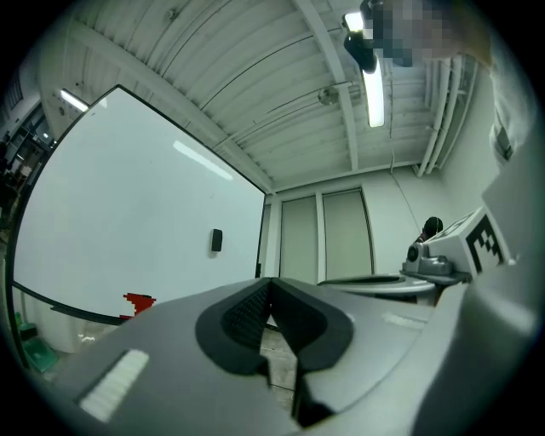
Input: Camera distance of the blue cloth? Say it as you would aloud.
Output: No blue cloth in view.
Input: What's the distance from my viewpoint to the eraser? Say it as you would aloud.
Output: Fifty-five centimetres.
